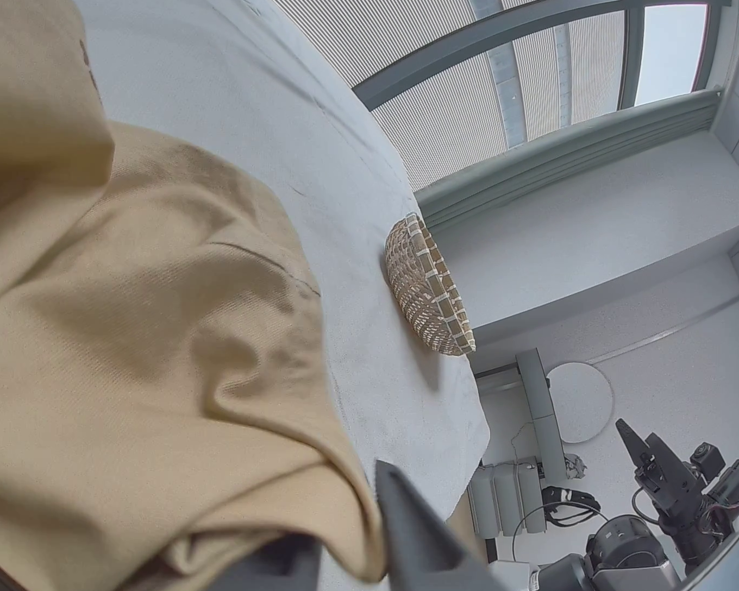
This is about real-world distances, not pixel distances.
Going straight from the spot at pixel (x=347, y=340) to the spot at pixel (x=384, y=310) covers 12 centimetres.
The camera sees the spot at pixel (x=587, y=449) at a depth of 171 centimetres.
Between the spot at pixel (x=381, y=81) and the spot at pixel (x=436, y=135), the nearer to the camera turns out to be the spot at pixel (x=381, y=81).
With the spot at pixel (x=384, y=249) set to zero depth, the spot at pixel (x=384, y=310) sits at -7 centimetres.
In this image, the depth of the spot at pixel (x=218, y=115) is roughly 23 centimetres.
